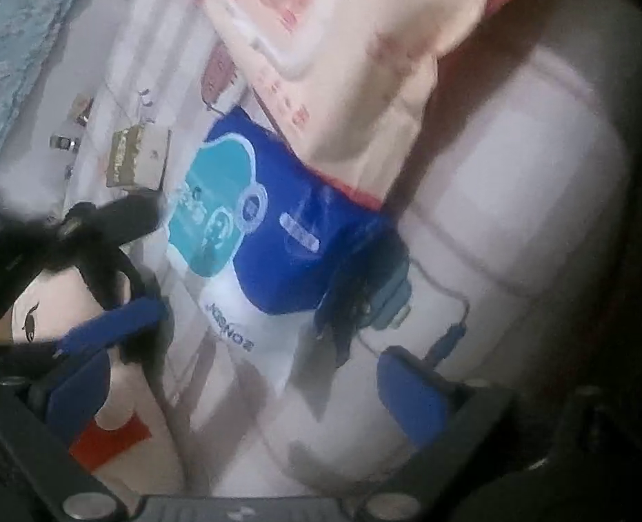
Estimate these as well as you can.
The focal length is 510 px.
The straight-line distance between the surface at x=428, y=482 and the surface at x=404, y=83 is 5 inches.
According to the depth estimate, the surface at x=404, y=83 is 6 inches from the camera.
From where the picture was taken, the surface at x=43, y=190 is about 65 inches away.
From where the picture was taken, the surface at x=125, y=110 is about 19 inches away.
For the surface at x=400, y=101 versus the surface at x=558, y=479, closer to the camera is the surface at x=558, y=479.
